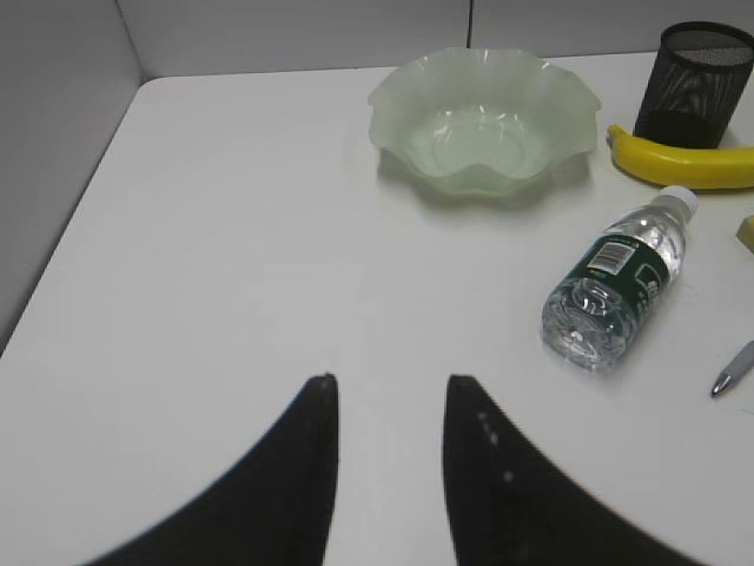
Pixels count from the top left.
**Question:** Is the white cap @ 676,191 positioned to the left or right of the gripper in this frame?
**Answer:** right

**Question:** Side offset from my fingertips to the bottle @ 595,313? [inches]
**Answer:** right by 5.3 inches

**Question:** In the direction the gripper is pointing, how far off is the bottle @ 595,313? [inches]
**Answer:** 9.3 inches

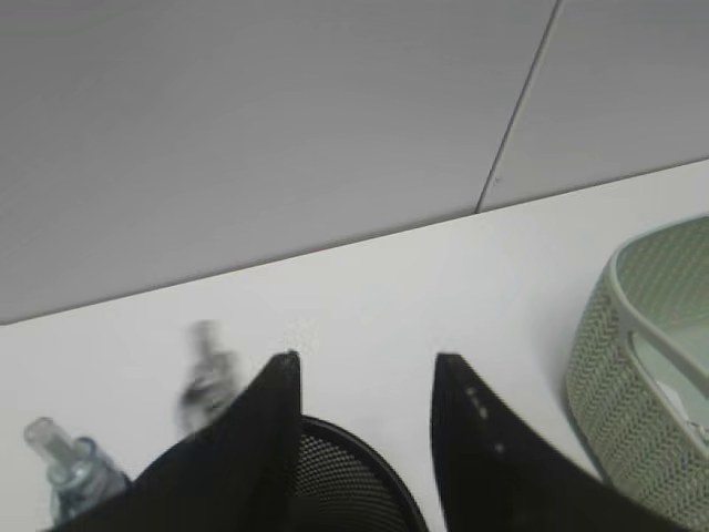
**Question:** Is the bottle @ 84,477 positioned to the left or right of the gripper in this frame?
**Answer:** left

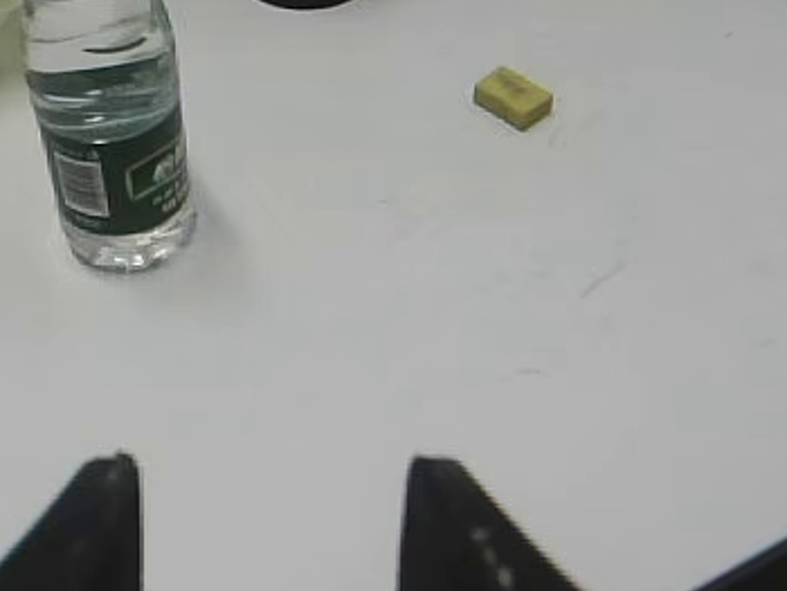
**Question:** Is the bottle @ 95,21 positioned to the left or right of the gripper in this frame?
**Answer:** left

